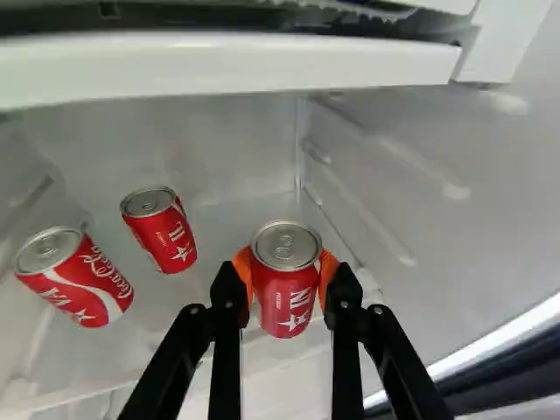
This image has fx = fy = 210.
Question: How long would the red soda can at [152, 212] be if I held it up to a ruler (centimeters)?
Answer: 11 centimeters.

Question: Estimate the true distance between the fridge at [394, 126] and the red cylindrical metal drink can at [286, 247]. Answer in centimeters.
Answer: 15 centimeters.

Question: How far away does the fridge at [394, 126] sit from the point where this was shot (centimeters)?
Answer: 20 centimeters.

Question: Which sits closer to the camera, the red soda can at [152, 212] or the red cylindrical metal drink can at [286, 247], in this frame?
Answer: The red cylindrical metal drink can.

